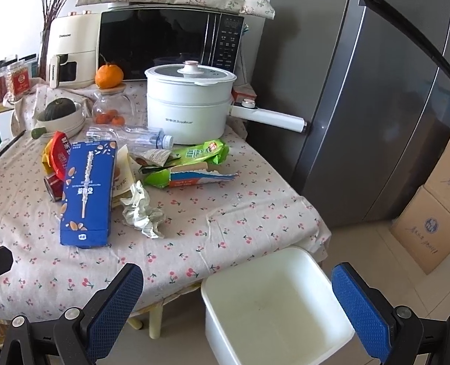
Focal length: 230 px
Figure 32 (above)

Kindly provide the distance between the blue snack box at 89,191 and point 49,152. 13.6 centimeters.
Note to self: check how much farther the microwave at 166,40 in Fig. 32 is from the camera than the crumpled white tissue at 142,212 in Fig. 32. 26.6 centimeters.
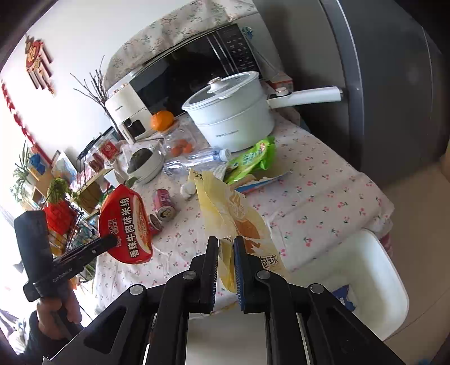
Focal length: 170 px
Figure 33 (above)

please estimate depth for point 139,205 23.1 centimeters.
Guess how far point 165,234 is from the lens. 40.4 centimeters.
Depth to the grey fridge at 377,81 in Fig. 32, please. 45.4 centimeters.
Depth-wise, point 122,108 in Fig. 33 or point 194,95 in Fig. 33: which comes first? Point 194,95 in Fig. 33.
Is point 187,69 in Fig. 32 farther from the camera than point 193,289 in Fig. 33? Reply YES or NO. YES.
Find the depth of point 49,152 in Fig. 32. 33.3 centimeters.
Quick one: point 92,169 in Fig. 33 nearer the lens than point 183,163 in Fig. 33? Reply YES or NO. NO.
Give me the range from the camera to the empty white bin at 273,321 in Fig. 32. 49.5 centimeters.
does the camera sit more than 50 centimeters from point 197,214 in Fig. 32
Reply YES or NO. NO.
